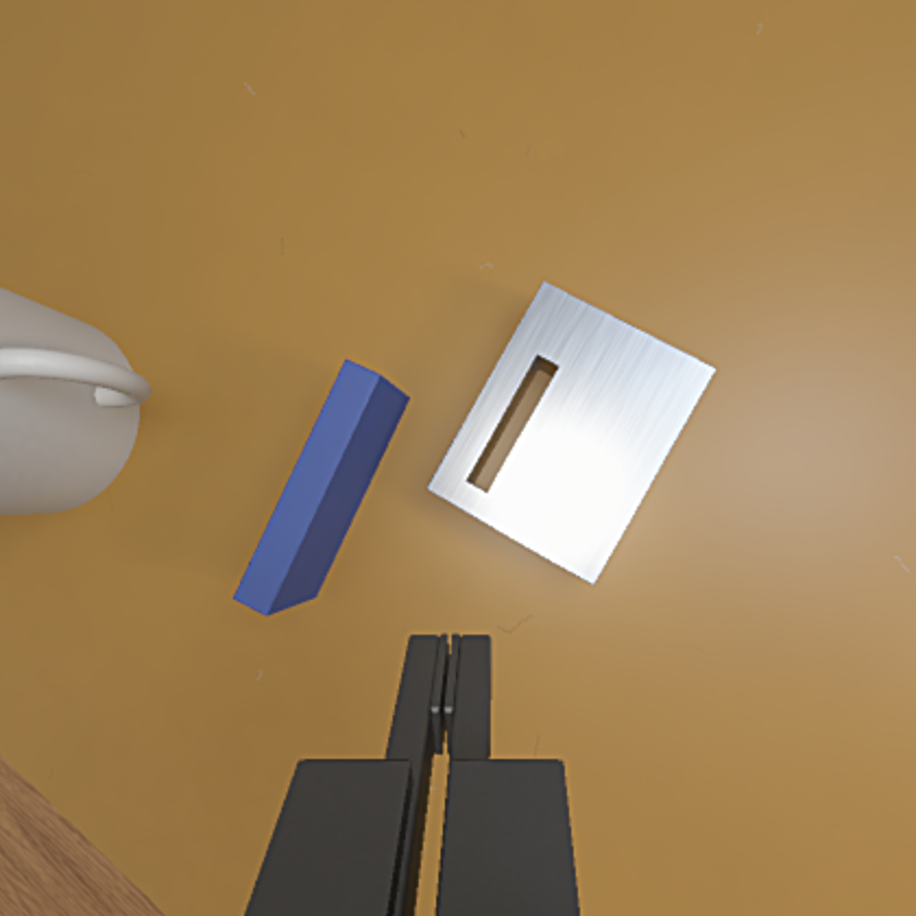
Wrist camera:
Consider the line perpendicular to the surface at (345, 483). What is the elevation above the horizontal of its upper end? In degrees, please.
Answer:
~0 degrees
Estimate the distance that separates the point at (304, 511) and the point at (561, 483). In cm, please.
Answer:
~10 centimetres
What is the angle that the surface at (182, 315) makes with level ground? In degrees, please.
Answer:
~0 degrees
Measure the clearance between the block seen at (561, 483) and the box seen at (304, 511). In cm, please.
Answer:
~3 centimetres
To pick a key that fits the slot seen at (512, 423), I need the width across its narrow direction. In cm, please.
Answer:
~1 centimetre
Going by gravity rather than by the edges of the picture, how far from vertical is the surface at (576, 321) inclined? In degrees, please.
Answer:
~90 degrees
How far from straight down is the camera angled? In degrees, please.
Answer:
~12 degrees
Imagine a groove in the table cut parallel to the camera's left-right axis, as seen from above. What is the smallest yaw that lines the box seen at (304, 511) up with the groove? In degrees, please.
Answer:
~64 degrees
